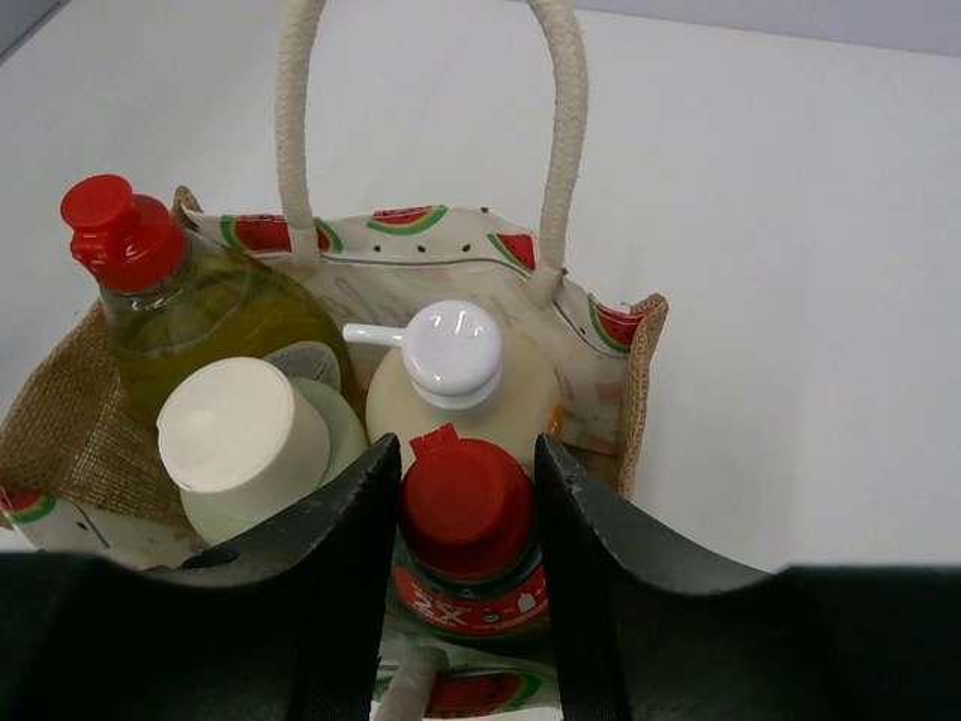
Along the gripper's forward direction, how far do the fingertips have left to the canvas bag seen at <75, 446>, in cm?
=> Roughly 3.2 cm.
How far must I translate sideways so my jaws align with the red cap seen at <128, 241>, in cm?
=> Left: 9.9 cm.
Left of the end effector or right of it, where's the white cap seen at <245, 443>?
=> Left.
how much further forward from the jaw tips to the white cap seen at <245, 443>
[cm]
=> Roughly 1.7 cm.
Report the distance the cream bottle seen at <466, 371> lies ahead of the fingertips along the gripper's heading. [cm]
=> Roughly 2.8 cm.
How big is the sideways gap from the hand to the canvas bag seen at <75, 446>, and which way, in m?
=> Left: 0.141 m.
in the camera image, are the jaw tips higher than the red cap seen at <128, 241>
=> No.
